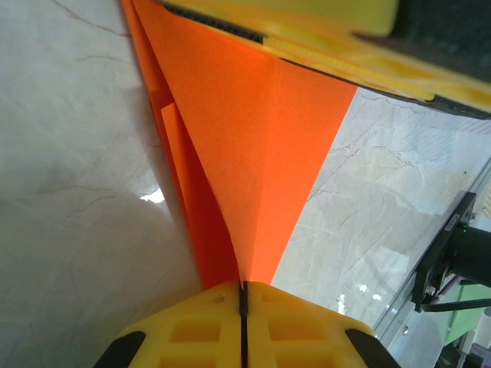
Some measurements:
<question>How far is the orange sheet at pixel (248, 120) displaced vertically from the end effector's aim, in the end effector frame, in centimeters?</question>
<answer>up by 5.2</answer>
<question>Teleop check — nudging the hand 3.4 cm forward, would it still be short of the orange sheet? Return a boolean.</question>
<answer>False</answer>
